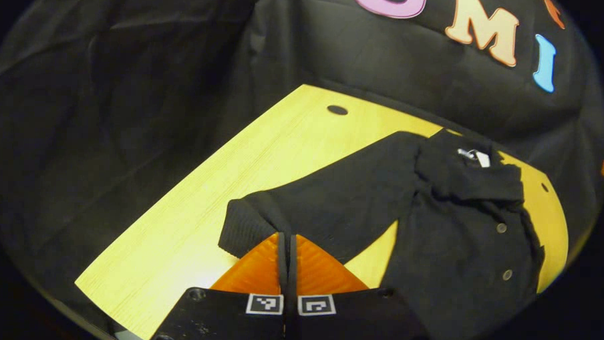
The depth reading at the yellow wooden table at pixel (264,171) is 29 centimeters.
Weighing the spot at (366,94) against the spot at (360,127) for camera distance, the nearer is the spot at (360,127).
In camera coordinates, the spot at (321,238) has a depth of 21 centimeters.
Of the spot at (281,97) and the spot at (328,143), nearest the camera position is the spot at (328,143).
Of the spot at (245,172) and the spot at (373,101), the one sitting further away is the spot at (373,101).
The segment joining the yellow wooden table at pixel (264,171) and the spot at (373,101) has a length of 61 centimeters.
